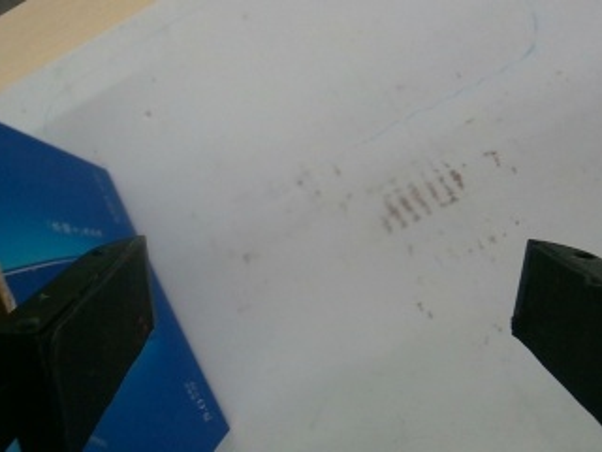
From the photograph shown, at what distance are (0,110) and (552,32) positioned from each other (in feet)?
1.586

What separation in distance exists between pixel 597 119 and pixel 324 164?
213mm

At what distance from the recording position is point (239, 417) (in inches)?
12.83

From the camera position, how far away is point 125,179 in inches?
13.87

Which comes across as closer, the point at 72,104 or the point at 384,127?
the point at 384,127

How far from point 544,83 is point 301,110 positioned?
0.194 meters

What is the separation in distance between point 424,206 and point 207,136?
189mm

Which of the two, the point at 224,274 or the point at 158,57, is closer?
the point at 224,274

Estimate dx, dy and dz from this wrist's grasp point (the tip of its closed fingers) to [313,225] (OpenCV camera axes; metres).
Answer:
(0.003, -0.008, 0.220)

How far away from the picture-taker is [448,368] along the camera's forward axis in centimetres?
31.5

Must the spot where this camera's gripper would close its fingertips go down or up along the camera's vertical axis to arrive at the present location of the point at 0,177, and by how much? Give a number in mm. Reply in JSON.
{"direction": "up", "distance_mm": 33}

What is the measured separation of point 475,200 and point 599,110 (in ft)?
0.386

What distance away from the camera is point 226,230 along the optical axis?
1.116ft

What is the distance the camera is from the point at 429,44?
33.8cm

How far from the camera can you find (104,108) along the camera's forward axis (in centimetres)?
36.0

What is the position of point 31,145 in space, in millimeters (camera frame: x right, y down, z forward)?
(-174, -51, 256)

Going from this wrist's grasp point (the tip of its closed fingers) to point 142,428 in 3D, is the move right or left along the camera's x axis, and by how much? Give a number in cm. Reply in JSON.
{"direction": "left", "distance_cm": 9.8}

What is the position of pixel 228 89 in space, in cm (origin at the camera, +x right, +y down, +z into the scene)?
(-6.3, -11.8, 35.1)

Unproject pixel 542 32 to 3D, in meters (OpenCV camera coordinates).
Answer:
(0.194, -0.155, 0.330)

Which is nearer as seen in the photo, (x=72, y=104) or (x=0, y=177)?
(x=0, y=177)

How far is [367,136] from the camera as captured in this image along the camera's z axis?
0.336 metres

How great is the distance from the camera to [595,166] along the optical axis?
1.042 feet

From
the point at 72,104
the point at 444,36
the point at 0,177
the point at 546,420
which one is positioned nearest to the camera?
the point at 0,177

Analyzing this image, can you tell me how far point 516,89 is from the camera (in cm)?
32.8

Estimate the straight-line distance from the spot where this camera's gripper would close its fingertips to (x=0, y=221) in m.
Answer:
0.178

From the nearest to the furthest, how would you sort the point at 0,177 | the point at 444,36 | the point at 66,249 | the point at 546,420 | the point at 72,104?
1. the point at 0,177
2. the point at 66,249
3. the point at 546,420
4. the point at 444,36
5. the point at 72,104

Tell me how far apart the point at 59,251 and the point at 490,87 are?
33.2 cm
